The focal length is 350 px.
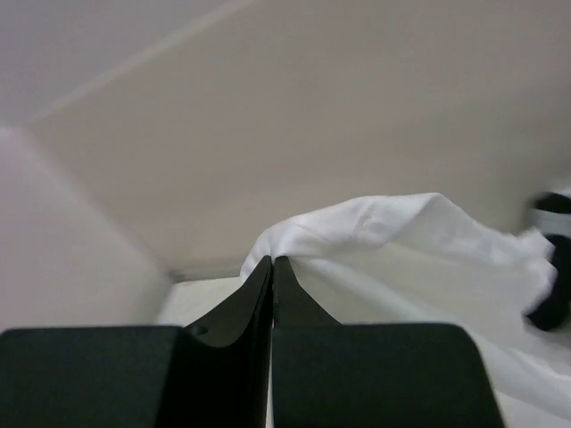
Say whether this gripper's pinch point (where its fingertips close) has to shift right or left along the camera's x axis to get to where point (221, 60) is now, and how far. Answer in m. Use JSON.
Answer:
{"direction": "left", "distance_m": 0.093}

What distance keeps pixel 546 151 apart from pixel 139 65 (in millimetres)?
640

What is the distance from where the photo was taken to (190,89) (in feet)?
1.88

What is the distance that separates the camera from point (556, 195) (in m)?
0.55

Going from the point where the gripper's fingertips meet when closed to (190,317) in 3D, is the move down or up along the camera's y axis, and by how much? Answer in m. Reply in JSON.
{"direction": "down", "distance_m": 0.242}

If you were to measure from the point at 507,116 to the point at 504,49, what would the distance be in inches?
3.84

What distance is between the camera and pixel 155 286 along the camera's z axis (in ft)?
3.45

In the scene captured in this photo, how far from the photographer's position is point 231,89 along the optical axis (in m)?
0.56

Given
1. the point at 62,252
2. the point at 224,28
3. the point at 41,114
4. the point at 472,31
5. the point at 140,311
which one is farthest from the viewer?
the point at 140,311

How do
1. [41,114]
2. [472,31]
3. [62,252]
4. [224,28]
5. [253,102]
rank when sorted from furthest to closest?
1. [62,252]
2. [41,114]
3. [253,102]
4. [224,28]
5. [472,31]

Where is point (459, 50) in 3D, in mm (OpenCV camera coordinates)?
(219, -212, 441)

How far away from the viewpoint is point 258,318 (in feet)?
0.27

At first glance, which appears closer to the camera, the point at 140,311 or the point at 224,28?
the point at 224,28

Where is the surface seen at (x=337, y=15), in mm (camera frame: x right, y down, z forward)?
(64, -256, 442)

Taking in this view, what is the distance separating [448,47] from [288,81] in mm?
219

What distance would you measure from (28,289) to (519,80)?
96.8 cm

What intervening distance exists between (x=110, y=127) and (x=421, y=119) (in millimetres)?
571

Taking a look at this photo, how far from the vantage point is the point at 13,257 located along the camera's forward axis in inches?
28.75

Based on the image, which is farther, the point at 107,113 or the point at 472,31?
the point at 107,113

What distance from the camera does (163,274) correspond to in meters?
1.08

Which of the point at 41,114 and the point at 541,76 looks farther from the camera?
the point at 41,114

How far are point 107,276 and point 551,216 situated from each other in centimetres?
96.6

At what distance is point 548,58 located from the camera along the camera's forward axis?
1.394ft

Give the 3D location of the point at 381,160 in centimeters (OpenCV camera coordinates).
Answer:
(15.9, -9.6, 59.2)

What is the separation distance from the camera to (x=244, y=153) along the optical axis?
65.0 centimetres

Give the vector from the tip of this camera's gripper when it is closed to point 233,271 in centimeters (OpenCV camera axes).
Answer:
(-14.3, 13.0, 81.6)

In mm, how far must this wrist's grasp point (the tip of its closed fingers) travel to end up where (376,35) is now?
411
